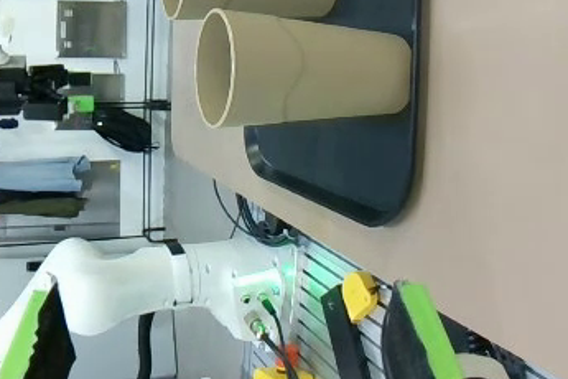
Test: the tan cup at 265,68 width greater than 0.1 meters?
No
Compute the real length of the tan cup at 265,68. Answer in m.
0.167 meters
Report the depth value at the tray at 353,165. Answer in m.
0.543 meters
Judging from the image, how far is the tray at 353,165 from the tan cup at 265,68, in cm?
18.8 centimeters
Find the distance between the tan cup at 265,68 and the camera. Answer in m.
0.397 meters
